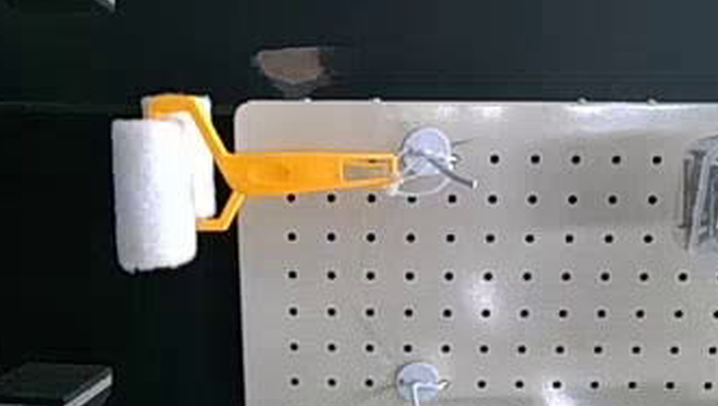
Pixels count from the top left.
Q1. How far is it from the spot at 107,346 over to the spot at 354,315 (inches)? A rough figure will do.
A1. 8 inches

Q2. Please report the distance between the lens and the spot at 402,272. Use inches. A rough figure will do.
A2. 14 inches

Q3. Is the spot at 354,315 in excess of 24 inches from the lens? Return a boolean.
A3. False

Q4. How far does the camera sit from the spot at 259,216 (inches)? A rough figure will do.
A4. 14 inches

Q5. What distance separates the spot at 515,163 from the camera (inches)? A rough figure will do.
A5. 13 inches

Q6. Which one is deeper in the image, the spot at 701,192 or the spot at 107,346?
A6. The spot at 107,346

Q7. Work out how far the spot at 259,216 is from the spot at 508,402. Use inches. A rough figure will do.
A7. 9 inches

